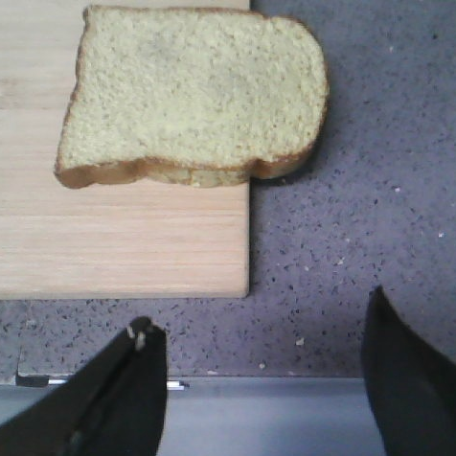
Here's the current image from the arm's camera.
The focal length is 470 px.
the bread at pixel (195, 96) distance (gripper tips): 17.7 centimeters
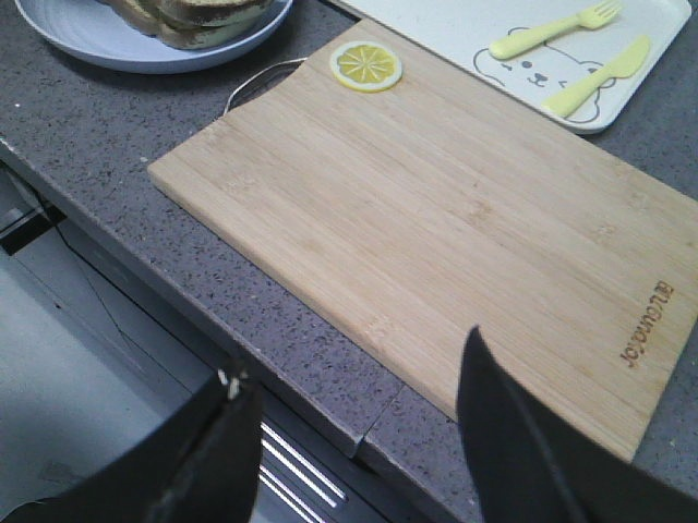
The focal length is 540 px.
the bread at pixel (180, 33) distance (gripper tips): 39.1 centimeters
